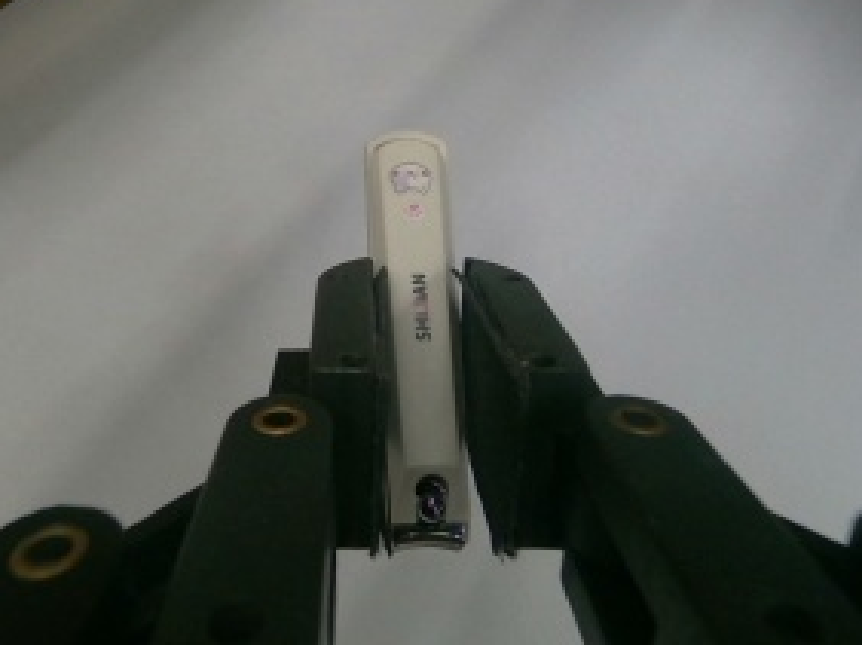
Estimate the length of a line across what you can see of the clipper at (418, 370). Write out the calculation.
Physical size ≈ 5.9 cm
Endpoints: (404, 132), (429, 544)
Size in pixels = √((429 − 404)² + (544 − 132)²) = 413 px
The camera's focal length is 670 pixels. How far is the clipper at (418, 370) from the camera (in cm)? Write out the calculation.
Depth = focal length × physical size / size in pixels = 670 × 5.9 / 413 = 9.6 cm
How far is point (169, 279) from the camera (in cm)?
17.7
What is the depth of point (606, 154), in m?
0.201
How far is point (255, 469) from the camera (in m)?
0.063
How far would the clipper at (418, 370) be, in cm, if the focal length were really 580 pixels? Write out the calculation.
Depth = focal length × physical size / size in pixels = 580 × 5.9 / 413 = 8.3 cm
